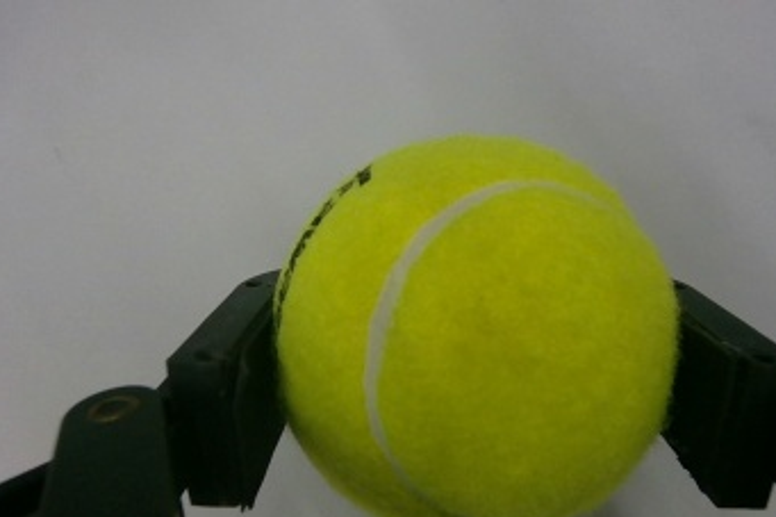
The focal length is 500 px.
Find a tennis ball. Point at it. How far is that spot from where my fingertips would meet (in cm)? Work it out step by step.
Where the fingertips would meet: pixel (456, 301), depth ~ 11.2 cm
Tennis ball: pixel (476, 301), depth ~ 6.1 cm
Ahead = object depth - fingertip depth = 6.1 - 11.2 = -5.1 cm
Right of the fingertips ~ -0.2 cm
Down from the fingertips ~ -0.3 cm
Total distance = sqrt(ahead**2 + right**2 + down**2) = sqrt((-5.1)**2 + (-0.2)**2 + (-0.3)**2) = 5.1 cm
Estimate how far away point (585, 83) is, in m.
0.133
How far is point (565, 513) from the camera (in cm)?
6.6
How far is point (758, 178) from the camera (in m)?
0.125
